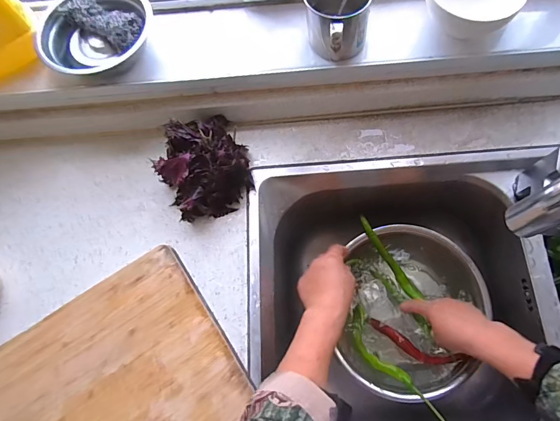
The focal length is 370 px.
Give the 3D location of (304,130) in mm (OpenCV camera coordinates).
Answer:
(39, -122, 553)

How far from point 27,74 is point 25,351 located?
1.156ft

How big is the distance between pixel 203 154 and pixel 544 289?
49.4cm

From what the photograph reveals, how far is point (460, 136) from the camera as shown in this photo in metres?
0.515

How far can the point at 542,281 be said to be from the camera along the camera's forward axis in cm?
46.7

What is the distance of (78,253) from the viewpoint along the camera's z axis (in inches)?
20.99

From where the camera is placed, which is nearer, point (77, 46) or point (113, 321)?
point (113, 321)

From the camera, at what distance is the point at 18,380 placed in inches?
18.45

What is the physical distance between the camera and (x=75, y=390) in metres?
0.462

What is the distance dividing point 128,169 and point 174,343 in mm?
264

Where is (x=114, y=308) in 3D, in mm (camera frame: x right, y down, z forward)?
(-200, 120, 483)

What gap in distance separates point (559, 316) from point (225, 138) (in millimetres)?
507

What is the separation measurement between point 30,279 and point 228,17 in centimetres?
44.5

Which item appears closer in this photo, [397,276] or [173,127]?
[173,127]

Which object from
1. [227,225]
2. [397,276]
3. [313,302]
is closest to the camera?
[313,302]

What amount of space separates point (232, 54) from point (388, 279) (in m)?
0.420

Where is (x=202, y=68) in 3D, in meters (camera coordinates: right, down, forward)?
(-0.103, -0.195, 0.513)

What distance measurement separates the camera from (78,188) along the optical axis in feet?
1.886

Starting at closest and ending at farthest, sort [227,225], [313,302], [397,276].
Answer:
[313,302] < [227,225] < [397,276]

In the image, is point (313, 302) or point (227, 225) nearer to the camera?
point (313, 302)

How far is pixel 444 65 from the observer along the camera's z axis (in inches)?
18.80

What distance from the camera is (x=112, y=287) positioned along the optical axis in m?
0.491

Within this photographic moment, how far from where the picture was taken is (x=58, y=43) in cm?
51.3
